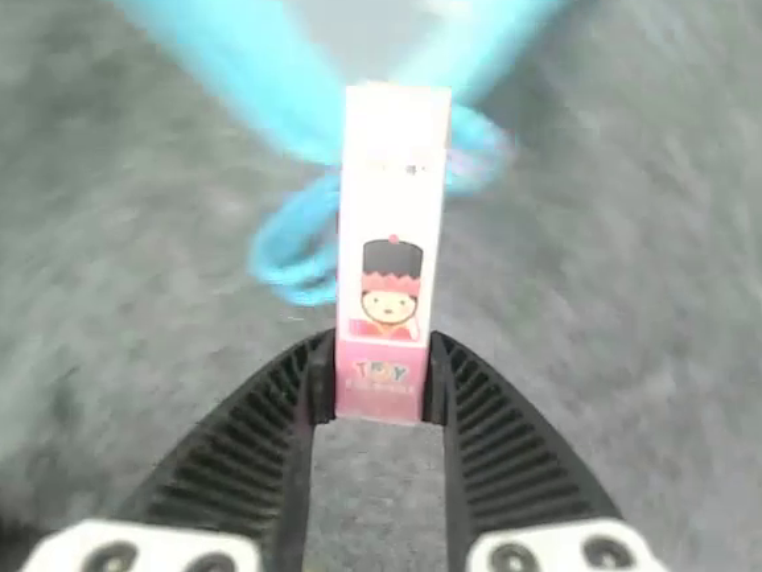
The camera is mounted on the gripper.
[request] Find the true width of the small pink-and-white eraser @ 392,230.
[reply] roughly 2 centimetres
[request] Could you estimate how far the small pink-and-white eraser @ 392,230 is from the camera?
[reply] roughly 11 centimetres
